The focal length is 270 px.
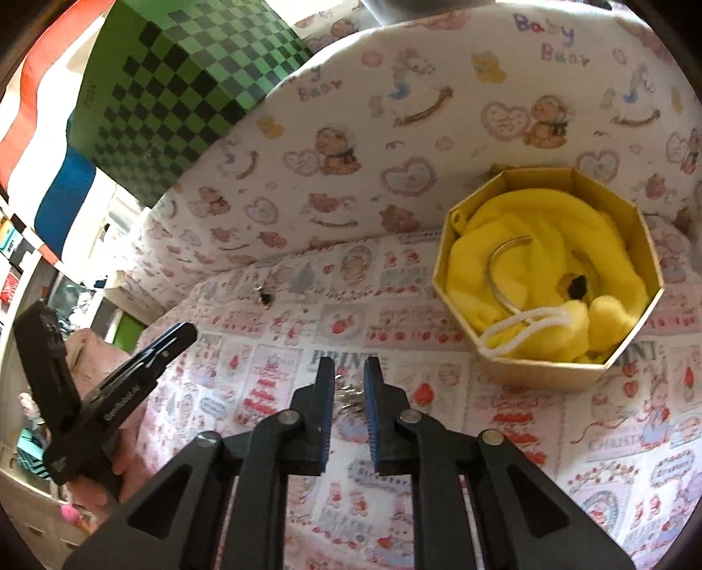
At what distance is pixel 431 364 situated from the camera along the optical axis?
0.141 metres

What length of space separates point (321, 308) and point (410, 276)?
73 millimetres

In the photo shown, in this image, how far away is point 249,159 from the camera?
0.168 metres

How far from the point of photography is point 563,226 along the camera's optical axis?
0.367 feet

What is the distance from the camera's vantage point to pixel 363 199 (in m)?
0.184

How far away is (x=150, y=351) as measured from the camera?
0.157 meters

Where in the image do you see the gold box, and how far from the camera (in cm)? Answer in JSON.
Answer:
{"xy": [549, 373], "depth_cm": 8.0}

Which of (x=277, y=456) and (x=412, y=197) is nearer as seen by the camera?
(x=277, y=456)

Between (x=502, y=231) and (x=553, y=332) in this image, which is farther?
(x=502, y=231)

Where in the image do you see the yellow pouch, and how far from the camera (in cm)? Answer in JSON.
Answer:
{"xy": [527, 246], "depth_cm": 12.7}

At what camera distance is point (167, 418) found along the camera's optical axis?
250mm

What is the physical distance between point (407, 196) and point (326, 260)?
9.5cm

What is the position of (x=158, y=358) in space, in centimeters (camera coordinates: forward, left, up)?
(15.2, 13.5, -4.5)

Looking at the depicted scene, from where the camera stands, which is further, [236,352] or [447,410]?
[236,352]

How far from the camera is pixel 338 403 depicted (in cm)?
15.8

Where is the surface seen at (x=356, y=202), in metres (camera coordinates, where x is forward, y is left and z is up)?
(0.191, -0.005, 0.069)

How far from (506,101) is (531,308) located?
4.25 inches

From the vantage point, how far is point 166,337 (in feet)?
0.579

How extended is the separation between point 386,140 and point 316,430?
149 mm
